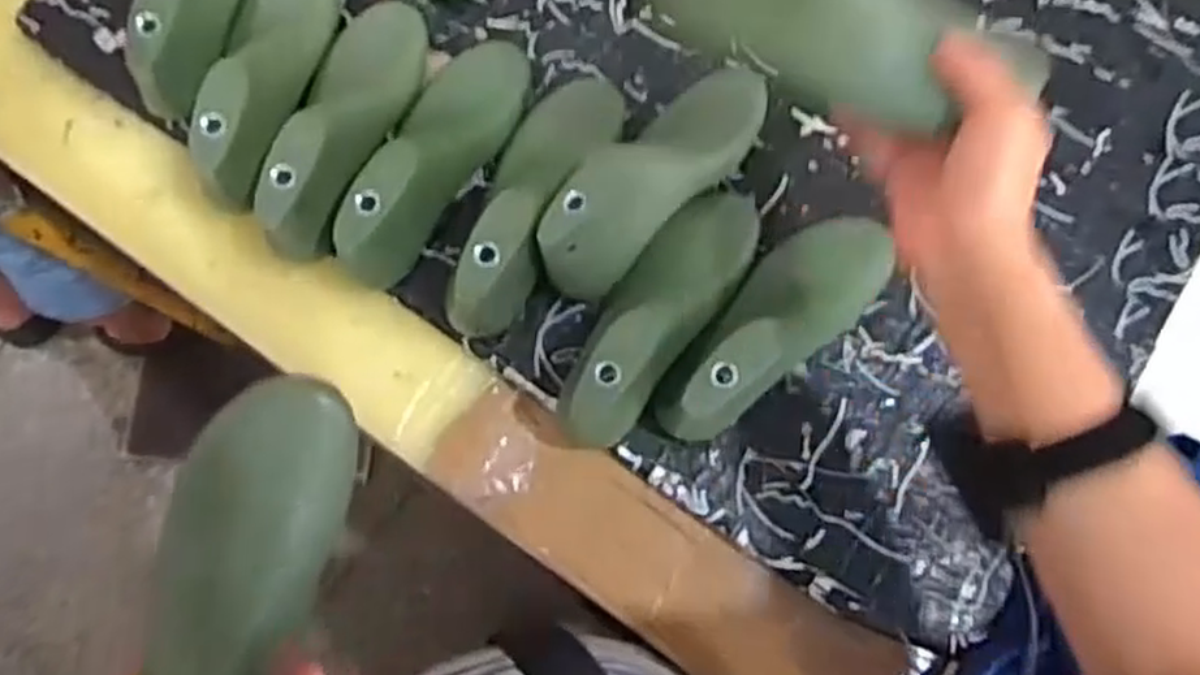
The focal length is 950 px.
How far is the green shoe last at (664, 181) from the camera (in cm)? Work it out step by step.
Endpoints: (548, 279), (760, 75)
Actual span ≈ 19.5 cm
Span in the image = √((760 - 548)² + (279 - 75)²) = 294 px
Distance = focal length · actual span / span in the image = 950 · 19.5 / 294 = 63.0 cm
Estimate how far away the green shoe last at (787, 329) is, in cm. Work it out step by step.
Endpoints: (651, 418), (886, 228)
Actual span ≈ 19.3 cm
Span in the image = √((886 - 651)² + (418 - 228)²) = 302 px
Distance = focal length · actual span / span in the image = 950 · 19.3 / 302 = 60.7 cm
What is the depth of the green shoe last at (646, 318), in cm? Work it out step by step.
Endpoints: (745, 195), (565, 435)
Actual span ≈ 19.0 cm
Span in the image = √((745 - 565)² + (435 - 195)²) = 300 px
Distance = focal length · actual span / span in the image = 950 · 19.0 / 300 = 60.2 cm
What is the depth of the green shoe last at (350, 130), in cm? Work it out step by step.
Endpoints: (410, 5), (272, 245)
Actual span ≈ 18.7 cm
Span in the image = √((410 - 272)² + (245 - 5)²) = 277 px
Distance = focal length · actual span / span in the image = 950 · 18.7 / 277 = 64.1 cm
